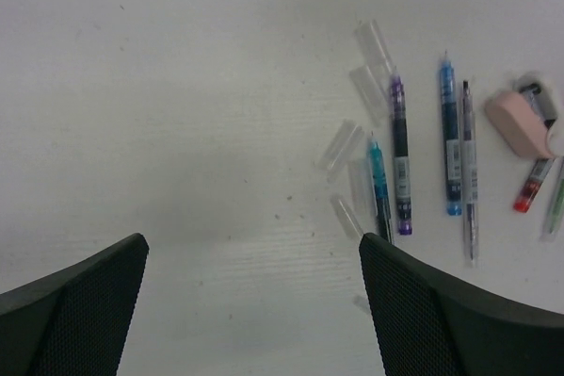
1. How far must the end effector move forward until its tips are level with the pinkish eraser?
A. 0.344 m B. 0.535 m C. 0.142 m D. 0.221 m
C. 0.142 m
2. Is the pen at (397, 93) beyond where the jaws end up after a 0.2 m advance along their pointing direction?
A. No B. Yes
A. No
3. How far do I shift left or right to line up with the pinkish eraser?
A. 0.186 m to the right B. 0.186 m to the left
A. 0.186 m to the right
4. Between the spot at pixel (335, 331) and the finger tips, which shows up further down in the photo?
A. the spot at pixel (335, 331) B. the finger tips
A. the spot at pixel (335, 331)
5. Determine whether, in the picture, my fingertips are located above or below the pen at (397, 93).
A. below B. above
A. below
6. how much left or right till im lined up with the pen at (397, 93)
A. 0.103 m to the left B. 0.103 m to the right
B. 0.103 m to the right
